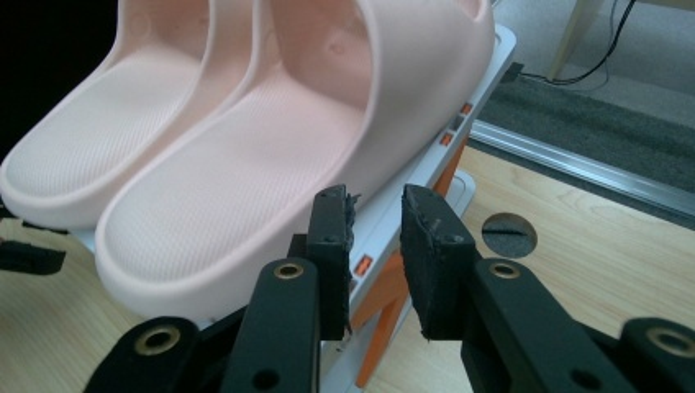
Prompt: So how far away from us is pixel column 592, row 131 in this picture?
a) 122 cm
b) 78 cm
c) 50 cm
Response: a

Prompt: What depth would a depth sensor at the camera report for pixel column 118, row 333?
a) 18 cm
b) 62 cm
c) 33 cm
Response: c

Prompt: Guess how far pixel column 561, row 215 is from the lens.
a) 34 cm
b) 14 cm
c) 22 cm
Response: a

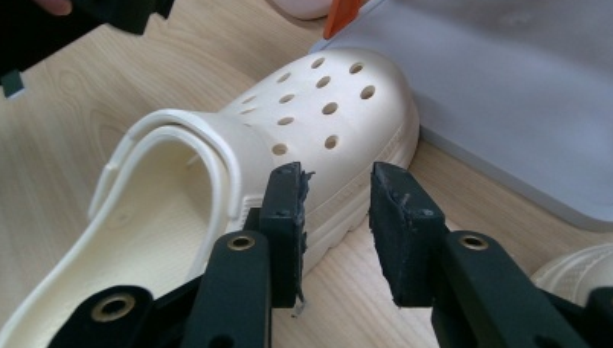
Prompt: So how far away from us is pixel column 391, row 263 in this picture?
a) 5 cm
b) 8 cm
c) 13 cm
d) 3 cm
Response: b

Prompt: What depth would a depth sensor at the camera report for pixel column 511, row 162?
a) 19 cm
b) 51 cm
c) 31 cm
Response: a

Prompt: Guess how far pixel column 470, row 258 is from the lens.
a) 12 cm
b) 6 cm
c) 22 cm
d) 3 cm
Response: b

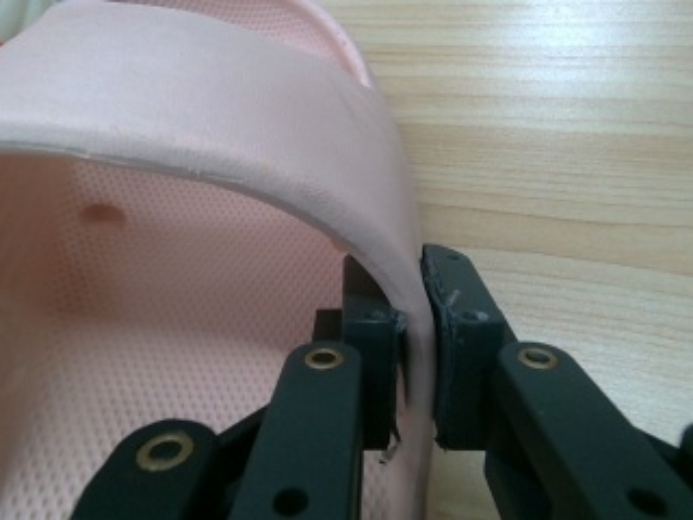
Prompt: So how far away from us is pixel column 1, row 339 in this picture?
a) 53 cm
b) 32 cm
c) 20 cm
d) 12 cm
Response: d

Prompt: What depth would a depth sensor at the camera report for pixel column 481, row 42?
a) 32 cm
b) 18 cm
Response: b

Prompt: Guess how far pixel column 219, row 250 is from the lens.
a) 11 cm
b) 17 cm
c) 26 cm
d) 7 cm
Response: b

